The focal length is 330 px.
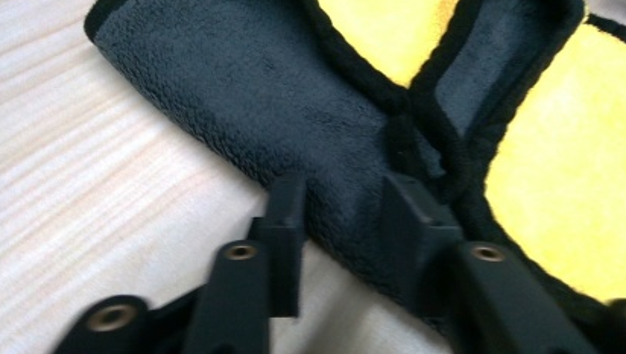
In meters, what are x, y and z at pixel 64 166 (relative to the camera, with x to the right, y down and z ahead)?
(-0.089, -0.004, 0.117)

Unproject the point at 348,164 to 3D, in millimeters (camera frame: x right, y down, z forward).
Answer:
(11, -4, 106)

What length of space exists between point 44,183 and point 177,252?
0.054m

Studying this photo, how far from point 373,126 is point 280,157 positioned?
0.126ft

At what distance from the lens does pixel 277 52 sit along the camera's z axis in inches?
5.30

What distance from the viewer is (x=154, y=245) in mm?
107

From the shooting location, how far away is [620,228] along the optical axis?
103mm

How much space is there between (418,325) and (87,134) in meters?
0.134

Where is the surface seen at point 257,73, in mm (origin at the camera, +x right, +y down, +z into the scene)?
(-21, -39, 125)

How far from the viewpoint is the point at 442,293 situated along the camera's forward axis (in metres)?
0.073

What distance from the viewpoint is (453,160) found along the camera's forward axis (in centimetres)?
10.6

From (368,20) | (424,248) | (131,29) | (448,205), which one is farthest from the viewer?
(368,20)

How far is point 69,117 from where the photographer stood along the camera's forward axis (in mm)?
127

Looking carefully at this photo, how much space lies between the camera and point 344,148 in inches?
4.35

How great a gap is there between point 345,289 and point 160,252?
6.0cm

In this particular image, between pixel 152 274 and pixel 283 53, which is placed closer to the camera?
pixel 152 274

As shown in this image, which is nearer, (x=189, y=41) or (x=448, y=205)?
(x=448, y=205)

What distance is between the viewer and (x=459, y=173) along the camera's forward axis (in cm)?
10.3

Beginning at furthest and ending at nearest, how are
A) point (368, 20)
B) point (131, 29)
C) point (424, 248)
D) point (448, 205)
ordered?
1. point (368, 20)
2. point (131, 29)
3. point (448, 205)
4. point (424, 248)

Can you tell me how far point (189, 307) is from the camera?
0.206ft

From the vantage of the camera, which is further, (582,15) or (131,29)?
(582,15)

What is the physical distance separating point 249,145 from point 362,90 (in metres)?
0.053
